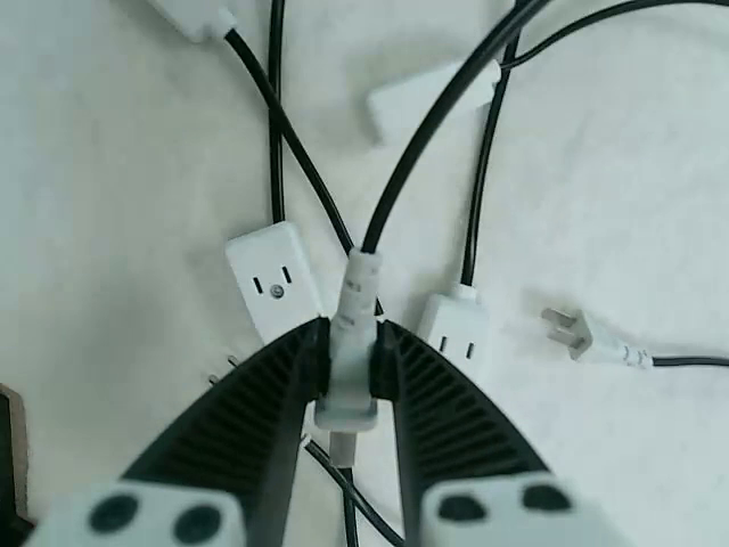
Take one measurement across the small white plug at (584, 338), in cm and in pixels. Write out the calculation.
Actual size ≈ 4.6 cm
Endpoints: (543, 313), (625, 364)
Size in pixels = √((625 − 543)² + (364 − 313)²) = 97 px
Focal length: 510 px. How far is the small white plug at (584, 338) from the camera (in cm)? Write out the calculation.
Distance from the camera = focal length × actual size / size in pixels = 510 × 4.6 / 97 = 24.2 cm
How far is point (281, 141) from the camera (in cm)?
22.2
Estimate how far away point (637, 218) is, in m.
0.233
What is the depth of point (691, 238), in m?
0.235
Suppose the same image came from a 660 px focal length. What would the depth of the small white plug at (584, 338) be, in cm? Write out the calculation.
Distance from the camera = focal length × actual size / size in pixels = 660 × 4.6 / 97 = 31.3 cm
